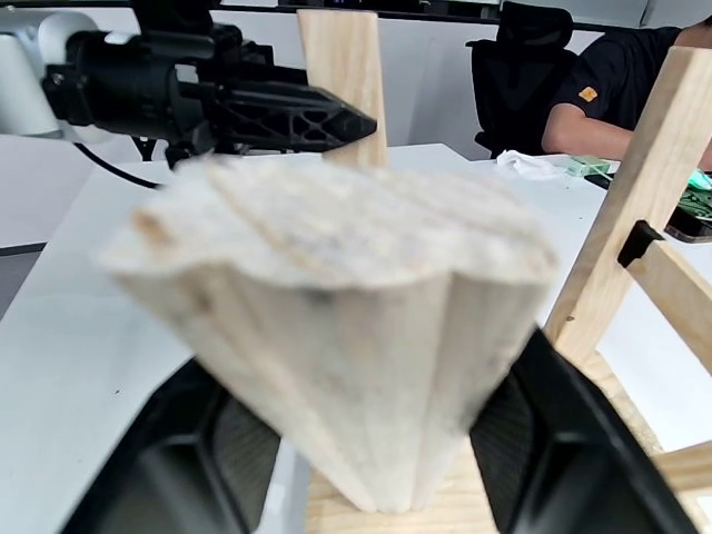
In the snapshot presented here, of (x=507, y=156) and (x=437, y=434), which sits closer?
(x=437, y=434)

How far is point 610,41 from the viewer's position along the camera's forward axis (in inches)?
31.94

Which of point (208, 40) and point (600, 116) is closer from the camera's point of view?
point (208, 40)

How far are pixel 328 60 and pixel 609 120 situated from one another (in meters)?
0.990

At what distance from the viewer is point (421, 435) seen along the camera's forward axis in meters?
0.072

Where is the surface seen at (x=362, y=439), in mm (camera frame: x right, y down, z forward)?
(0, 33, 71)

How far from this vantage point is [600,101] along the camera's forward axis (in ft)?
2.608

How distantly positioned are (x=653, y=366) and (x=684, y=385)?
0.026 m

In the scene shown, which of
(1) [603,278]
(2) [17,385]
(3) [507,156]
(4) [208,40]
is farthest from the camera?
(3) [507,156]

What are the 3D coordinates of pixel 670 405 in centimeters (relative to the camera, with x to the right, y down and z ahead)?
(25.4, 10.3, 27.6)

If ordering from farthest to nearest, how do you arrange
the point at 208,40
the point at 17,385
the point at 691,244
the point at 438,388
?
the point at 691,244
the point at 17,385
the point at 208,40
the point at 438,388

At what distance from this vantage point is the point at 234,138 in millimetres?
174

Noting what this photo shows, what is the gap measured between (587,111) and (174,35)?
927 mm

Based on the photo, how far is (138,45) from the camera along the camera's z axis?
0.536 ft

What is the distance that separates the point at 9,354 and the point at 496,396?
1.290 feet

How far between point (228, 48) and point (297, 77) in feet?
0.115

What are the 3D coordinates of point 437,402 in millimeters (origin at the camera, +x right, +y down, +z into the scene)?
(14, 23, 65)

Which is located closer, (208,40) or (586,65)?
(208,40)

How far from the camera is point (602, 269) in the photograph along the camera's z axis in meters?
0.208

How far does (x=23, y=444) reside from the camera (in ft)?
0.746

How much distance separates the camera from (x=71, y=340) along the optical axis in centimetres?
29.6

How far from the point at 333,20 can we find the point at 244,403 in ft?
0.575

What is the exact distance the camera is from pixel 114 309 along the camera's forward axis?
0.328 meters
